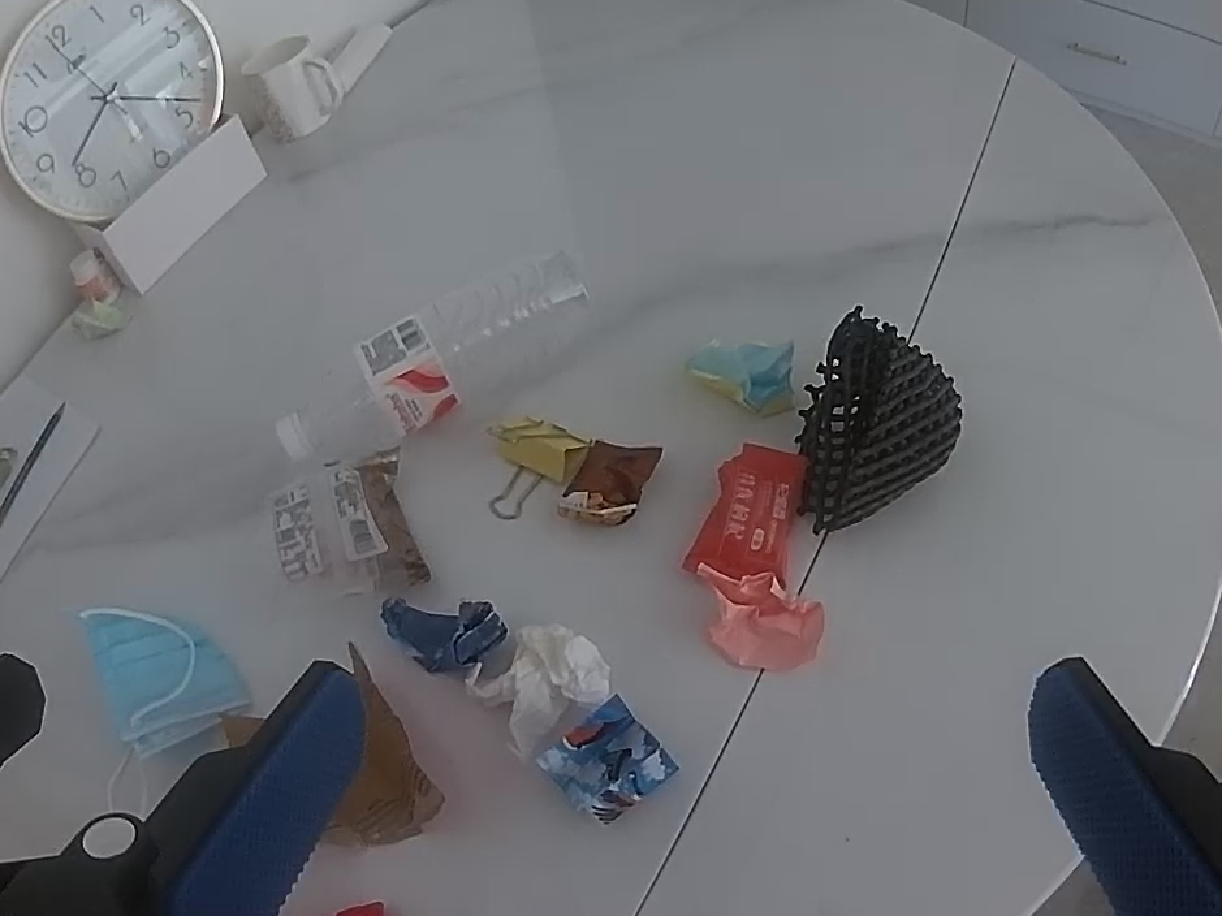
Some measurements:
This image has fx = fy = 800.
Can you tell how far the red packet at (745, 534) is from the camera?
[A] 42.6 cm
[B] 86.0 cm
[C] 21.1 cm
[A]
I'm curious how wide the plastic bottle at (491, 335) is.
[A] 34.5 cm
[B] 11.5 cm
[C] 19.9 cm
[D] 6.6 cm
[D]
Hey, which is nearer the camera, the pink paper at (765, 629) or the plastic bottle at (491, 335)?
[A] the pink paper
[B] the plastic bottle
[A]
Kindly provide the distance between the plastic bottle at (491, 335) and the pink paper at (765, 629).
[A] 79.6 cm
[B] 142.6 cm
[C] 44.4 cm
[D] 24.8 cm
[D]
